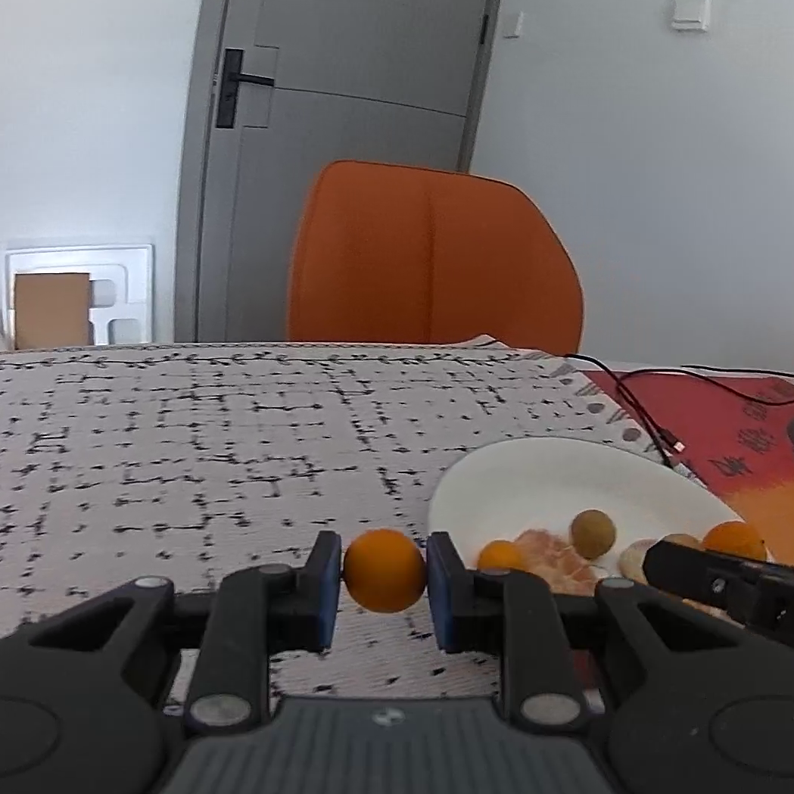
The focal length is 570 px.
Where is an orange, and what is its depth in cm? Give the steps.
Pixel: (381, 567)
Opposite edges: (384, 529), (384, 612)
Span in the image = 612 - 529 = 83 px
Physical span: about 2.1 cm
Distance from the camera = focal length * physical span / span in the image = 570 * 2.1 / 83 = 14.4 cm
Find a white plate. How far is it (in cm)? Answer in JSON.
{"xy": [507, 488], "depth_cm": 31.4}
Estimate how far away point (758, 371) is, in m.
0.747
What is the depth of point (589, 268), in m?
1.226
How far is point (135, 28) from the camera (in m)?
1.167
